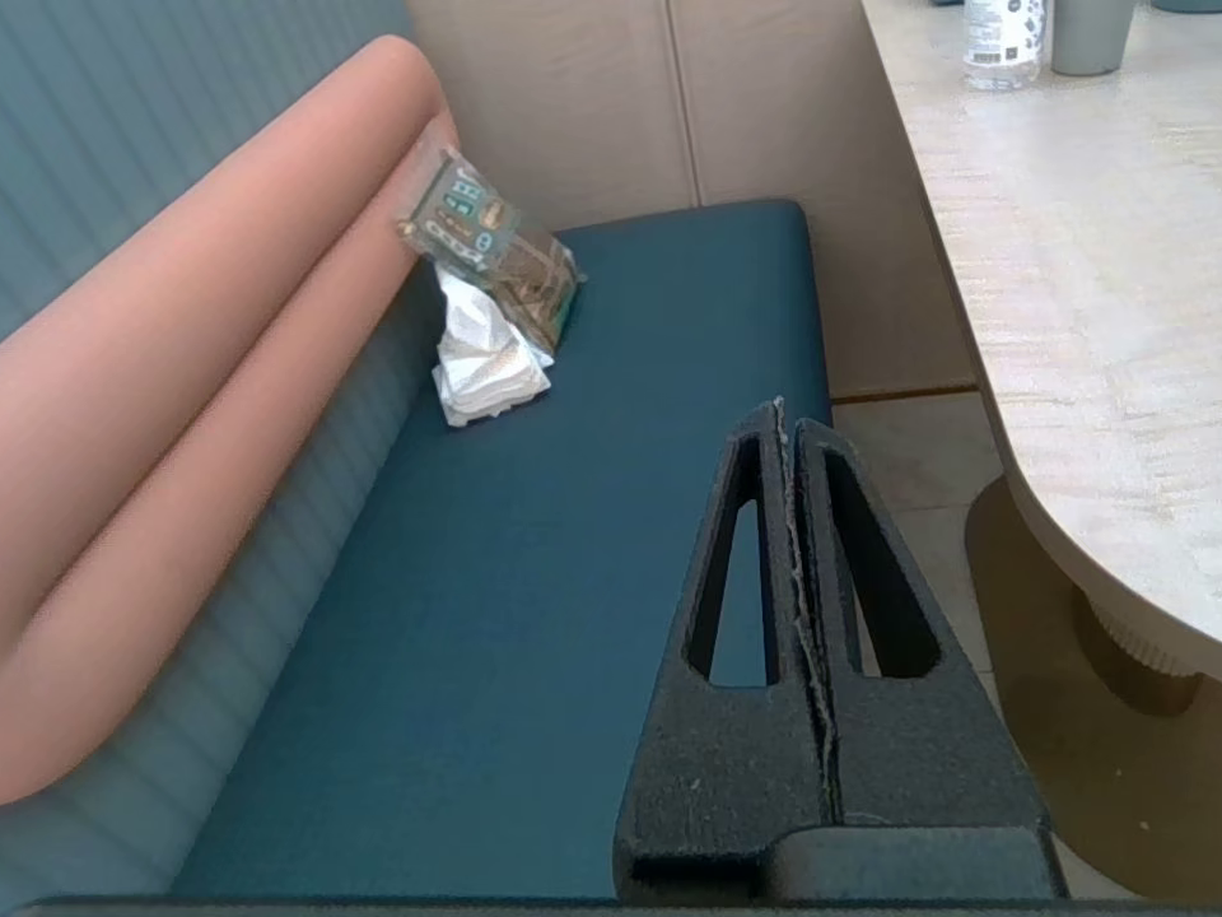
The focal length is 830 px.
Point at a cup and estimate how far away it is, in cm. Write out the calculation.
Position in the image: (1091, 49)
Endpoints: (1054, 38), (1127, 38)
Size in the image = 1127 - 1054 = 73 px
Physical size: about 6.3 cm
Distance = focal length * physical size / size in the image = 830 * 6.3 / 73 = 71.6 cm
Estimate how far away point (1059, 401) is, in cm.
40.9
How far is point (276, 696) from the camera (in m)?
0.766
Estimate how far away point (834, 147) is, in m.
1.422
